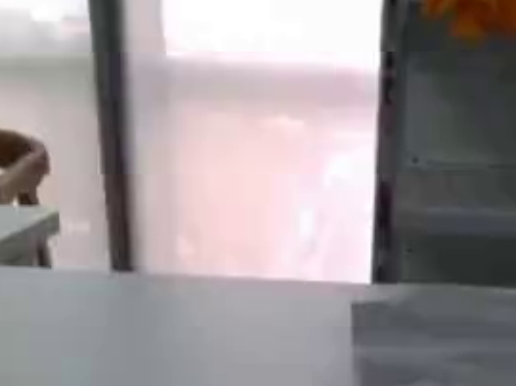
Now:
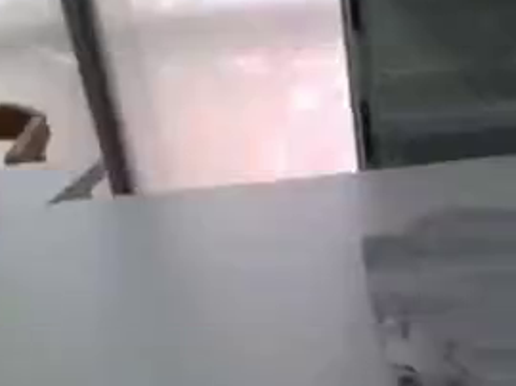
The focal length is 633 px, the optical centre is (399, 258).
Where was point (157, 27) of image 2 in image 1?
[185, 77]
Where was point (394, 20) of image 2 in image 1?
[433, 103]
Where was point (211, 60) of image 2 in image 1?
[235, 117]
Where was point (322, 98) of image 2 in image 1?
[345, 174]
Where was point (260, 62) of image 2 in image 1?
[286, 127]
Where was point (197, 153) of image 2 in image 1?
[204, 212]
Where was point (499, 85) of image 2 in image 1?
out of view
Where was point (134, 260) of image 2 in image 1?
out of view
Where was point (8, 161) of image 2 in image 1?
out of view
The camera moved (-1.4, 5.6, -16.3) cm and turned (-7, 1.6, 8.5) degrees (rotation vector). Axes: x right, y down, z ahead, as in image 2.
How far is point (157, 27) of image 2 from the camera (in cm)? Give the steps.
Same point in image 1: (185, 77)
Lens distortion: small
With the camera's turn undone = (185, 77) rotated by (7, -1.6, -8.5) degrees = (124, 25)
Disparity in x = 124 - 157 = -33 px
Pixels from centre = 124 - 399 = -275 px
Depth = (focal length * move right - pixels from centre * move ahead) / disparity = (633 * (-1.4) - (-275) * (-16.3)) / (-33) = (-886.2 - 4482.5) / (-33) = -5368.7 / (-33) = 162.7 cm
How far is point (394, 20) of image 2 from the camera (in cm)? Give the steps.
Same point in image 1: (433, 103)
Lens distortion: small
With the camera's turn undone = (433, 103) rotated by (7, -1.6, -8.5) degrees = (386, 16)
Disparity in x = 386 - 394 = -8 px, too small to triangulate
Depth by eye ≈ 146.5 cm
